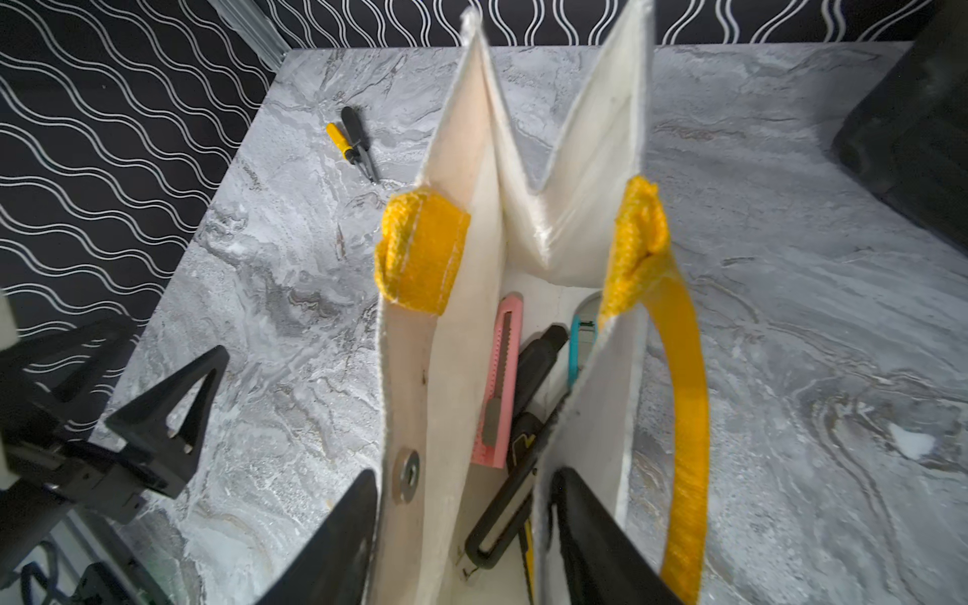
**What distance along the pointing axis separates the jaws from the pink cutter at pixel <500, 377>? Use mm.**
156 mm.

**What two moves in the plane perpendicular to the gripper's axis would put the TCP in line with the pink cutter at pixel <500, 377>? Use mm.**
Right 23 mm and down 89 mm.

